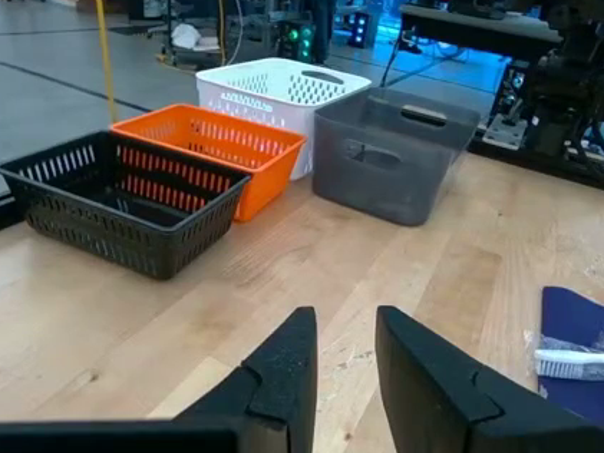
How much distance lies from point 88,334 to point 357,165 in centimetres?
27.0

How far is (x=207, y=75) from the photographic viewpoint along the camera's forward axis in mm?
512

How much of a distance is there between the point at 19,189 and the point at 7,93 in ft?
11.37

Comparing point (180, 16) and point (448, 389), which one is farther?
point (180, 16)

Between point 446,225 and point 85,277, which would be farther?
point 446,225

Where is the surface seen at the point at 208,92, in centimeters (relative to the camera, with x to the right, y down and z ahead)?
(-9.6, -13.8, 48.2)

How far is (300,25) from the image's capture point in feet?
15.14

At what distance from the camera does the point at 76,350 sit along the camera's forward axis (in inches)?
10.21

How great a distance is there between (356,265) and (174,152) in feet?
0.58

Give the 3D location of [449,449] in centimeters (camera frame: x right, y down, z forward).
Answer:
(2.1, 3.2, 6.5)

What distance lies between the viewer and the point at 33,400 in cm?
22.7

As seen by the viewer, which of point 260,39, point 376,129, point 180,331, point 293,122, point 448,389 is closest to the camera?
point 448,389

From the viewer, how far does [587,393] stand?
278 millimetres

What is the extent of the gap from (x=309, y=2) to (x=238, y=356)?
4.87 meters

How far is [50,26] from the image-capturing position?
513.5 cm

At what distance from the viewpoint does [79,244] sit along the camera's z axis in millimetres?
335

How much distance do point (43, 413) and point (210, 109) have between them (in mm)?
344

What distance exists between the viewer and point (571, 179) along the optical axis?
24.60 inches

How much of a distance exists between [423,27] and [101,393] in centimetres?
112.9

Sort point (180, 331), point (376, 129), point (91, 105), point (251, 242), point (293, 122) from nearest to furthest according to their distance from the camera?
point (180, 331)
point (251, 242)
point (293, 122)
point (376, 129)
point (91, 105)

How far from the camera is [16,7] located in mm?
5510

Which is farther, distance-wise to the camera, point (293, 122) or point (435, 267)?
point (293, 122)

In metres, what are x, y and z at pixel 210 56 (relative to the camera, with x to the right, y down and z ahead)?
(-0.861, -1.590, 4.388)
